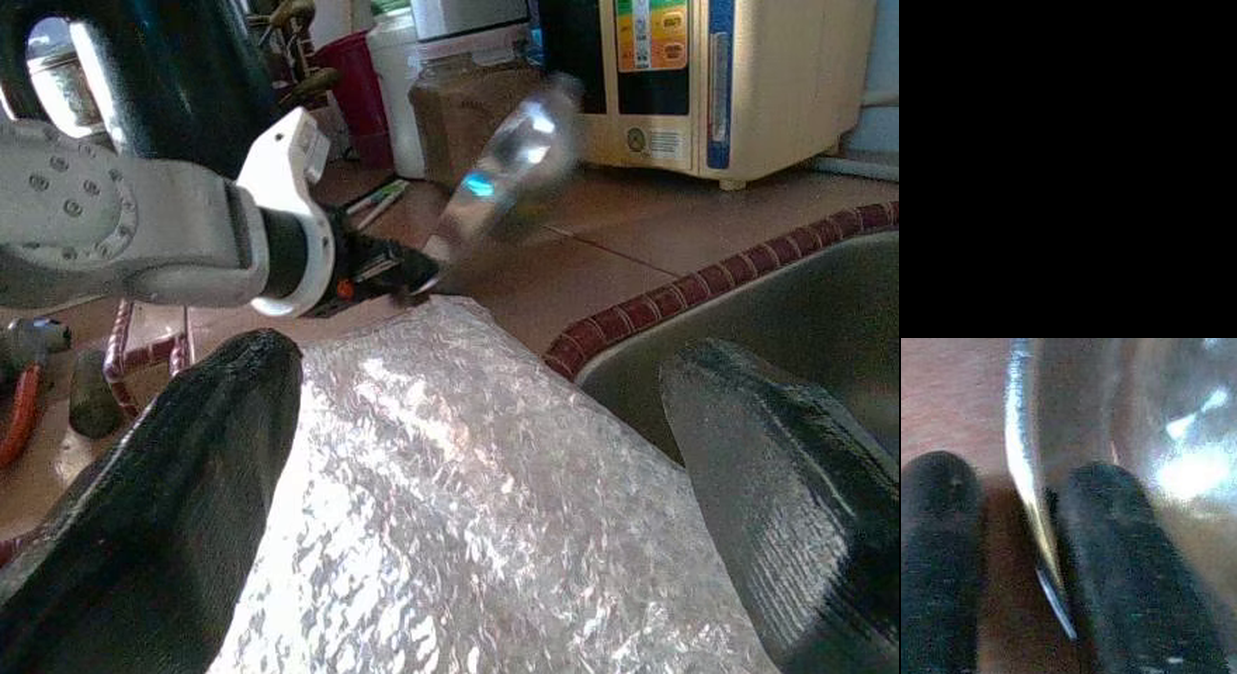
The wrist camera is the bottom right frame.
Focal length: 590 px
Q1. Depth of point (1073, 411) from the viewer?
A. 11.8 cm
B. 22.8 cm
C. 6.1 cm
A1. A. 11.8 cm

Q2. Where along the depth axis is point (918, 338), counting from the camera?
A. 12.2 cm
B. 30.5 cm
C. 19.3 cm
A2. A. 12.2 cm

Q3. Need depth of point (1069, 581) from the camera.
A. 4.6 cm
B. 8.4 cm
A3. B. 8.4 cm

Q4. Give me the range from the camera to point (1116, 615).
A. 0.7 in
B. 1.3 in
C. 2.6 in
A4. C. 2.6 in

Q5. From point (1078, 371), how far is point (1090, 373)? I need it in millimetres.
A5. 3 mm

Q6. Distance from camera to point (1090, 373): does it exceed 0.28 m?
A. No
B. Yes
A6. A. No

